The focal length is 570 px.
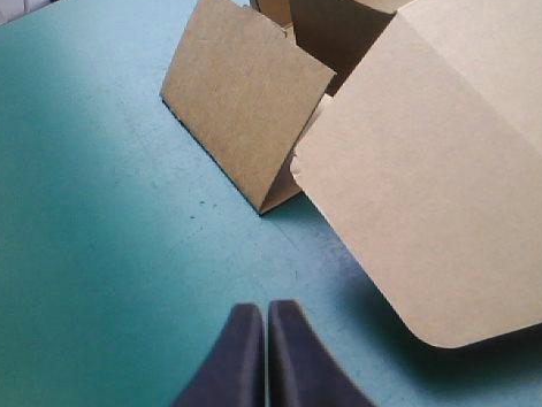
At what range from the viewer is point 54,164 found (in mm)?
460

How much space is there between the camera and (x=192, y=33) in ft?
1.550

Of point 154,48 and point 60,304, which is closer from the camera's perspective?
point 60,304

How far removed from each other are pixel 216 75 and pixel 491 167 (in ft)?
0.811

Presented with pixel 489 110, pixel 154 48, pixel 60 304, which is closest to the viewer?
pixel 489 110

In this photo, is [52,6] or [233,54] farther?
[52,6]

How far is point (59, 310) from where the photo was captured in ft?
1.161

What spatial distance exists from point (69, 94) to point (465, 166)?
0.398m

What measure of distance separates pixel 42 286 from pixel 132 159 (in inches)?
4.77

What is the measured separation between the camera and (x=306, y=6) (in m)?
0.373

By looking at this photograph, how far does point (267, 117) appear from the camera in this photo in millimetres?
385

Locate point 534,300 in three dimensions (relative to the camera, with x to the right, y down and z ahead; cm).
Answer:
(10.4, 3.9, 23.1)

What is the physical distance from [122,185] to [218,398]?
35.9 cm

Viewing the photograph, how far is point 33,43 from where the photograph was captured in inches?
24.50

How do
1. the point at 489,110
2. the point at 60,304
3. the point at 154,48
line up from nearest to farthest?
the point at 489,110, the point at 60,304, the point at 154,48

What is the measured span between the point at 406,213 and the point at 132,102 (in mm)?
309

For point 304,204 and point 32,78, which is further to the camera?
point 32,78

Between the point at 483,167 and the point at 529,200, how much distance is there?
24 mm

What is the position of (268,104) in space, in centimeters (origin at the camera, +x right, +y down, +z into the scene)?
(-0.2, -6.8, 38.6)

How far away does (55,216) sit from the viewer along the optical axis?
1.366 ft

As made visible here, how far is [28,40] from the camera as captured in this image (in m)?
0.631

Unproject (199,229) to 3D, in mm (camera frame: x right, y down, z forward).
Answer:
(-47, 17, 374)

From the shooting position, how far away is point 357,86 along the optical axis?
0.295 meters
